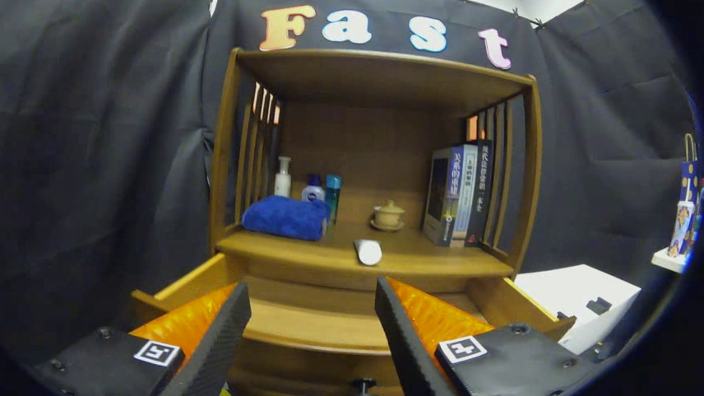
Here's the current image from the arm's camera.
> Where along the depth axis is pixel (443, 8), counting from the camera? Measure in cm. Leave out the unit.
111.1
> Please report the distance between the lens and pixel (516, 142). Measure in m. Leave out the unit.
1.113
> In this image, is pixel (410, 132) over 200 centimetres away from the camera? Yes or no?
no
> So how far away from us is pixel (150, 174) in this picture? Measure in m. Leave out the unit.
0.839
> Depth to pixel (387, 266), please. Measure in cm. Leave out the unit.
45.6
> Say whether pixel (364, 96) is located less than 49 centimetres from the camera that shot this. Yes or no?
no
